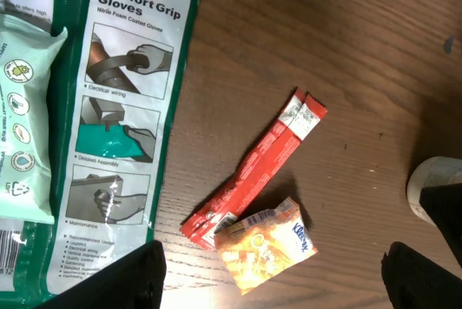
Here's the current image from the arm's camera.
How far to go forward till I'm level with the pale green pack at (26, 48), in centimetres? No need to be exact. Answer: The pale green pack at (26, 48): 10 centimetres.
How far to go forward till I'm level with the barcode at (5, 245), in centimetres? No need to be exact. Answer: The barcode at (5, 245): 7 centimetres.
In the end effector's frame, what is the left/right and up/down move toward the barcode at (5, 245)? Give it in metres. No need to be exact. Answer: It's 0.18 metres to the left and 0.07 metres down.
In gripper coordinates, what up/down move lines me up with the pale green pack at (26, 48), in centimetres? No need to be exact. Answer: It's 6 centimetres up.
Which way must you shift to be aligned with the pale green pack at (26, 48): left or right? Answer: It's left for the pale green pack at (26, 48).
